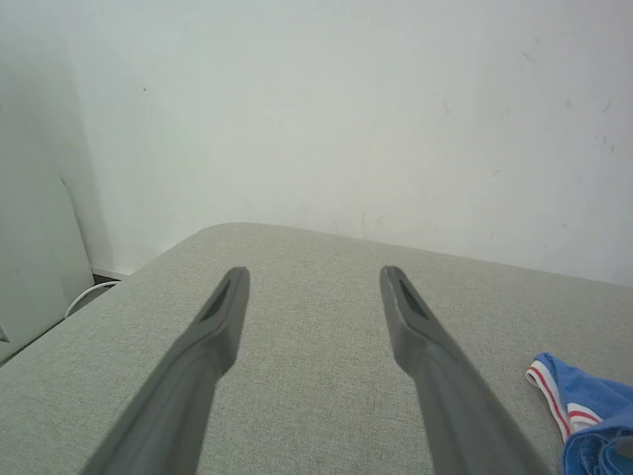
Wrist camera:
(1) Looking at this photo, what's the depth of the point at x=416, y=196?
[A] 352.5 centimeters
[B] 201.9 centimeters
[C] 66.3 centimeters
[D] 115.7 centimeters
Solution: C
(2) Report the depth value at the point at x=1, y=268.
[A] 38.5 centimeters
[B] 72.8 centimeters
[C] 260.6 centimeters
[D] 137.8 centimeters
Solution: B
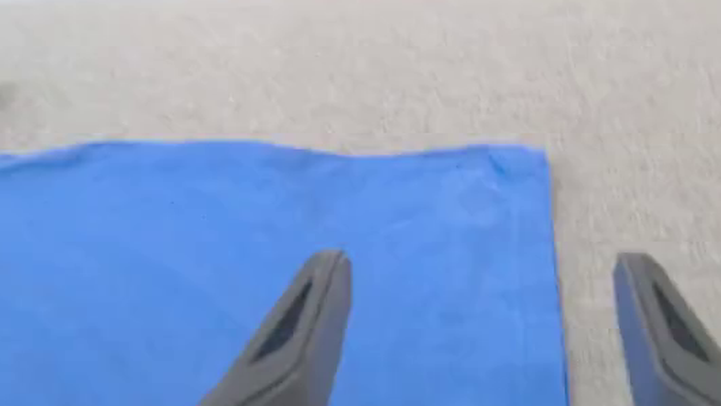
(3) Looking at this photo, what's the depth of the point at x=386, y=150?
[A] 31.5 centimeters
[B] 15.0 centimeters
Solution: A
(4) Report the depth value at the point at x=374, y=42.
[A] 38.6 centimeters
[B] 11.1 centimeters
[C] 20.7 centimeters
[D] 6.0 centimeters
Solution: A
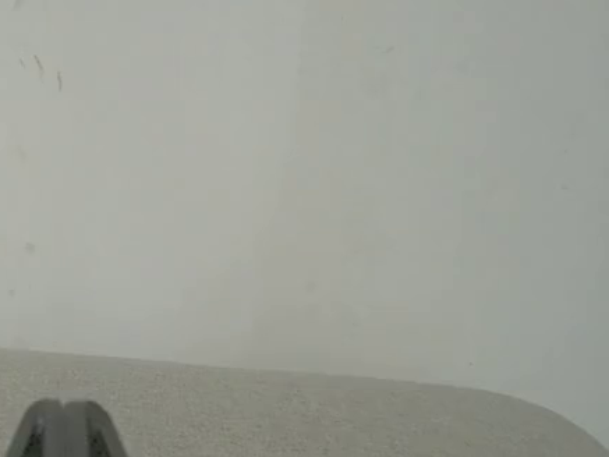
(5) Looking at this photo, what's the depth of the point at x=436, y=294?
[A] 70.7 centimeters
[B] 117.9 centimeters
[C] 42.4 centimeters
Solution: A
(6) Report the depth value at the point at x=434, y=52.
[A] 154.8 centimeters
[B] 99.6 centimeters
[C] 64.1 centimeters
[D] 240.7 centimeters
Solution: C
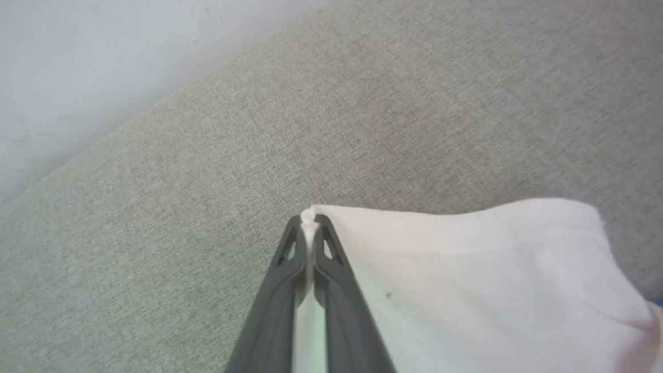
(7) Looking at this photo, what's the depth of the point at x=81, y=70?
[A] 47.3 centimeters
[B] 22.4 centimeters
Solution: B
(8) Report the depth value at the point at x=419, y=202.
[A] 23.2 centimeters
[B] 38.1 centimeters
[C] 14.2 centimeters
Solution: C
